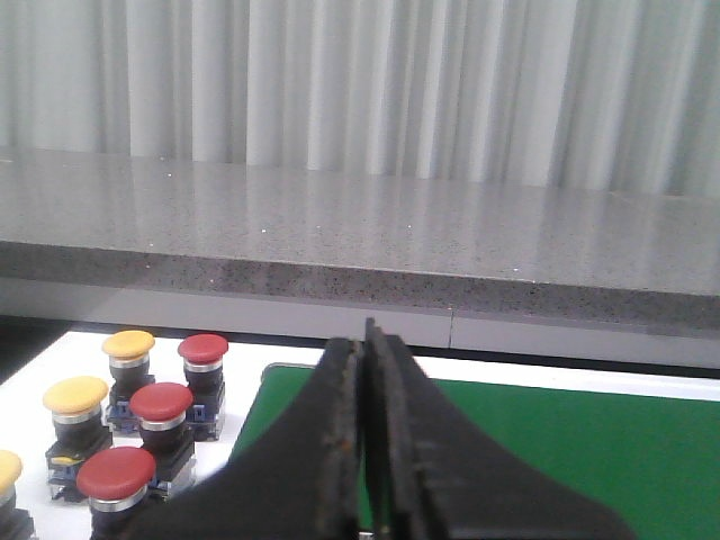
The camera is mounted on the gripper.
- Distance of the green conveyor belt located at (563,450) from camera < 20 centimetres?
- No
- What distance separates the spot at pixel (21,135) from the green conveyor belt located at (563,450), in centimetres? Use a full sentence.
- The spot at pixel (21,135) and the green conveyor belt located at (563,450) sit about 120.1 centimetres from each other.
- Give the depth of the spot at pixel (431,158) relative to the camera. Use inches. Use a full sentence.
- Measured from the camera, the spot at pixel (431,158) is 43.7 inches away.
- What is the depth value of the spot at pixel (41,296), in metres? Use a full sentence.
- The z-distance from the camera to the spot at pixel (41,296) is 0.604 metres.
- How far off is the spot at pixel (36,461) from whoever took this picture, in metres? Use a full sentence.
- The spot at pixel (36,461) sits 0.405 metres from the camera.
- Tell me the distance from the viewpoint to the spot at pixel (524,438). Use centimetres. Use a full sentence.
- The distance from the camera to the spot at pixel (524,438) is 35.3 centimetres.
